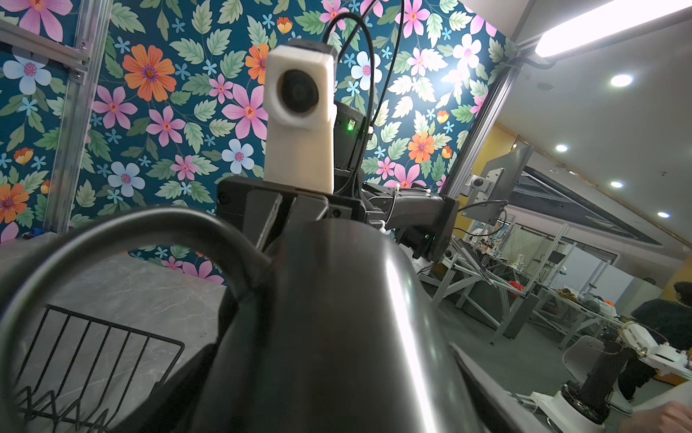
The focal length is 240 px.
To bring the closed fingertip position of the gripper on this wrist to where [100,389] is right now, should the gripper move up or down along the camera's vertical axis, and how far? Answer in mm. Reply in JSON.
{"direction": "down", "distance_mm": 190}

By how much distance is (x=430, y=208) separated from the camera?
0.32 metres

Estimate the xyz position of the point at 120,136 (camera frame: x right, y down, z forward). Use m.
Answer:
(-0.550, -0.203, 0.629)

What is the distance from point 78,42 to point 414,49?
815mm

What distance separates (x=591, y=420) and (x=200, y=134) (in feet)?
4.43

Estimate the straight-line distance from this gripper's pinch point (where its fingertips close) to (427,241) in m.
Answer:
0.29

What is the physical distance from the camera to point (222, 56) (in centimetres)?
62.1

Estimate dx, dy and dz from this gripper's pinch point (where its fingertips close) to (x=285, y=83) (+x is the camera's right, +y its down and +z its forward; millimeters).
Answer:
(-23, -116, 30)

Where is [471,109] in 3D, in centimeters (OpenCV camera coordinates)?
(43.0, -31.7, 74.5)

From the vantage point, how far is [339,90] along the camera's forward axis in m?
0.68

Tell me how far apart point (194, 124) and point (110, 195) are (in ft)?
0.96

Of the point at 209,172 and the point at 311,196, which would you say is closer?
the point at 311,196

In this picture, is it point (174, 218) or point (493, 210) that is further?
point (493, 210)

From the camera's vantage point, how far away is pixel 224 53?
62.0 cm

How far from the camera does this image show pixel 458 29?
2.232ft

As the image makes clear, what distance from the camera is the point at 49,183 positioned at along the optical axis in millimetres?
597

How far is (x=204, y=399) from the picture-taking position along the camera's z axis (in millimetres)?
68

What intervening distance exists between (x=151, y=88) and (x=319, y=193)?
0.69 m

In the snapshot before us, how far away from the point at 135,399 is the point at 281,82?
49.4 cm

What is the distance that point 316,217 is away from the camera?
14.5 cm

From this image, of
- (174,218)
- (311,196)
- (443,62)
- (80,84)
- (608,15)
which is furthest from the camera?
(443,62)

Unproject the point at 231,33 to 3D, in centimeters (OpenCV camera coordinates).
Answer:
(-25.2, -44.0, 61.2)

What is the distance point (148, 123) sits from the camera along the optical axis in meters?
0.63

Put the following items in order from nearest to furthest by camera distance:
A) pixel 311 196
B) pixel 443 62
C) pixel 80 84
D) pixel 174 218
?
pixel 174 218, pixel 311 196, pixel 80 84, pixel 443 62

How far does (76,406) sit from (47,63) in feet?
2.04

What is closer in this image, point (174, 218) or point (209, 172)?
point (174, 218)

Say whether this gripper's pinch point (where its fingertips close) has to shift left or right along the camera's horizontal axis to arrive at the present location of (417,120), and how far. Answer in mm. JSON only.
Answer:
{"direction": "right", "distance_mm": 260}
